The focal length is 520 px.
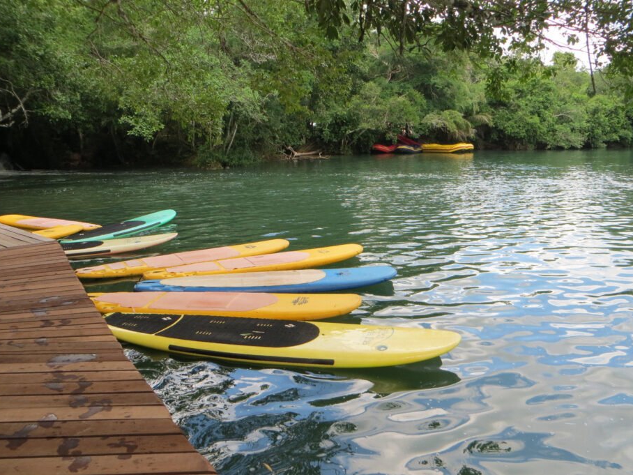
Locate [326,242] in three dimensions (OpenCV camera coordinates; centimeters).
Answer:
(17, 8, 847)

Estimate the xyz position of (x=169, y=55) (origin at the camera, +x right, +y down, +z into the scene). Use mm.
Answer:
(-3719, -4593, 13133)

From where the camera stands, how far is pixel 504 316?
496 centimetres

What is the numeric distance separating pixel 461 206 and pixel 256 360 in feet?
29.9

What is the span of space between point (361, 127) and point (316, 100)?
4.18m

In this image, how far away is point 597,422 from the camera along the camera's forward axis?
10.4ft

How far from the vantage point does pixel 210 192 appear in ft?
49.8

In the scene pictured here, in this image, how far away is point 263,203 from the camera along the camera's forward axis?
12.9 metres

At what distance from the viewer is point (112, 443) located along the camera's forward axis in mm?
2019

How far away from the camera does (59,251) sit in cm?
570

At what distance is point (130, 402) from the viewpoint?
2.34m

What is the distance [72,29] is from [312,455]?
680 inches

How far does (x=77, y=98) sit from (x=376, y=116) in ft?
59.4

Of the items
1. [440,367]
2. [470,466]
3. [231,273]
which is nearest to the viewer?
[470,466]

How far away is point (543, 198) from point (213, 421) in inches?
465

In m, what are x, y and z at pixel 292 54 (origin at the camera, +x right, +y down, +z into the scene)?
(-0.28, -2.16, 6.11)

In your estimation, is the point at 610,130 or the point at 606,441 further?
the point at 610,130

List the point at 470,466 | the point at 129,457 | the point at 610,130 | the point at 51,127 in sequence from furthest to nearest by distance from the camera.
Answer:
the point at 610,130, the point at 51,127, the point at 470,466, the point at 129,457

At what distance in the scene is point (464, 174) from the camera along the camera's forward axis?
19598mm

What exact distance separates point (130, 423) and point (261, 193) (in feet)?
42.1

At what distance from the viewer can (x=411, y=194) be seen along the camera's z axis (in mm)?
14287

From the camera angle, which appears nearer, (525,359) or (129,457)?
(129,457)

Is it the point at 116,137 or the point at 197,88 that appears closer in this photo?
the point at 197,88
